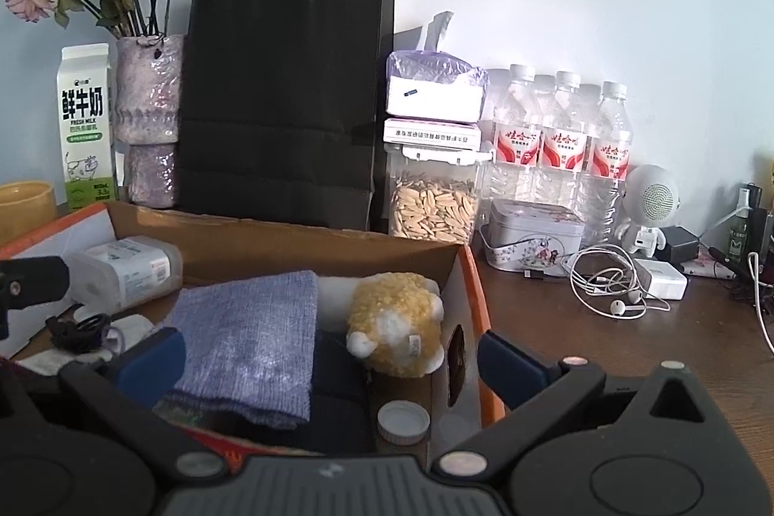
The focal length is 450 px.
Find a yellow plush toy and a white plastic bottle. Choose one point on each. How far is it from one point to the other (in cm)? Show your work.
Yellow plush toy: at (397, 309), depth ≈ 24.3 cm
White plastic bottle: at (598, 200), depth ≈ 50.4 cm
Difference across the image ≈ 31.5 cm
Depth difference = 50.4 - 24.3 = 26.1 cm
Distance = √(difference across the image² + depth difference²) = √(31.5² + 26.1²) = 40.9 cm
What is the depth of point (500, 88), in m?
0.52
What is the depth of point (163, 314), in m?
0.34
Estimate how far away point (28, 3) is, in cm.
42.8
